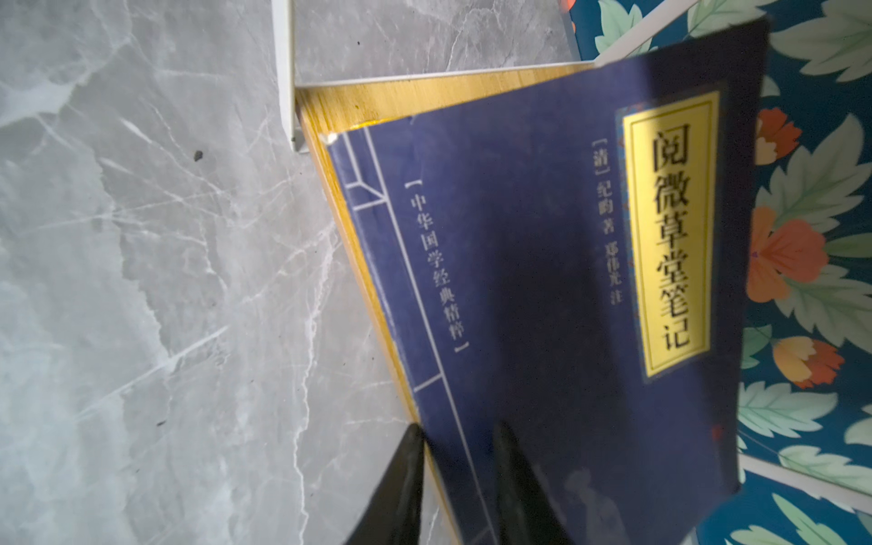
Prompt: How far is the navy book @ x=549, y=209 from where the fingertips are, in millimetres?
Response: Something like 73 mm.

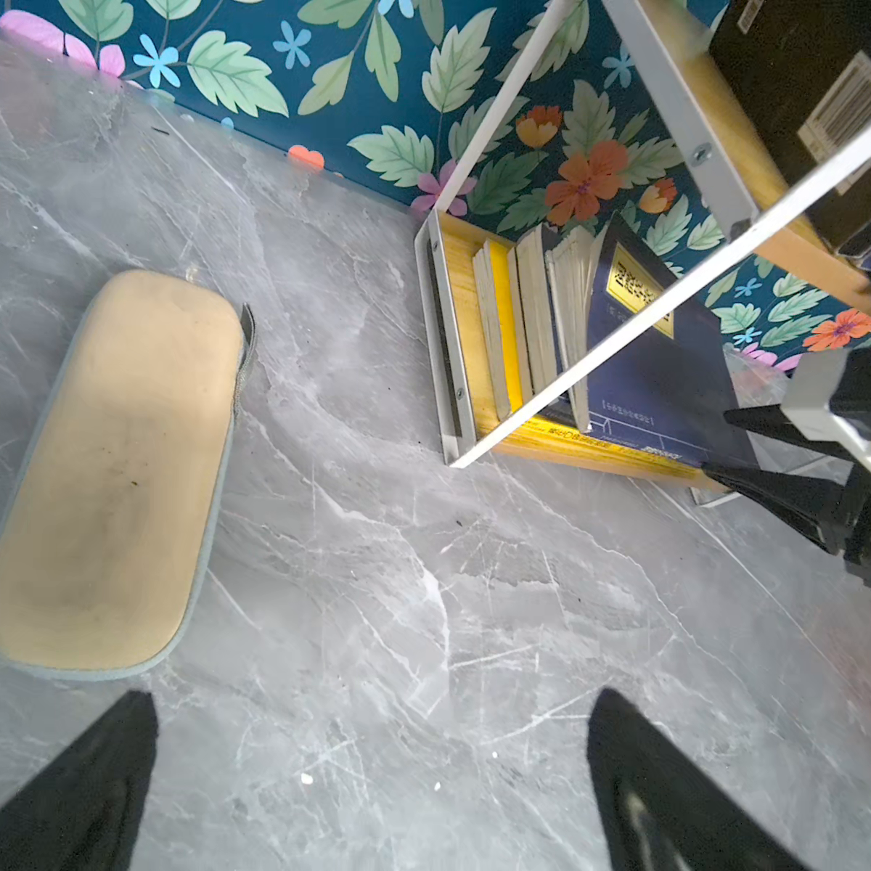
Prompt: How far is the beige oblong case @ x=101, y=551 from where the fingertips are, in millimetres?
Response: Something like 135 mm.

